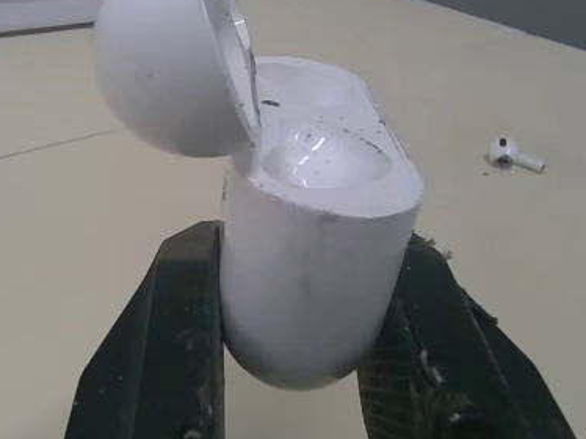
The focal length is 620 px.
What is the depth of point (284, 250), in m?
0.06
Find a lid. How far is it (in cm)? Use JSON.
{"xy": [174, 49], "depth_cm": 5.9}
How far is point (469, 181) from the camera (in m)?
0.32
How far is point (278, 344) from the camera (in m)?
0.07
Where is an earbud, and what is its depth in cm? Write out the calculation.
Position in the image: (505, 154)
Endpoints: (490, 149), (544, 164)
Span in the image = √((544 - 490)² + (164 - 149)²) = 56 px
Actual span ≈ 3.1 cm
Distance from the camera = focal length × actual span / span in the image = 620 × 3.1 / 56 = 34.3 cm
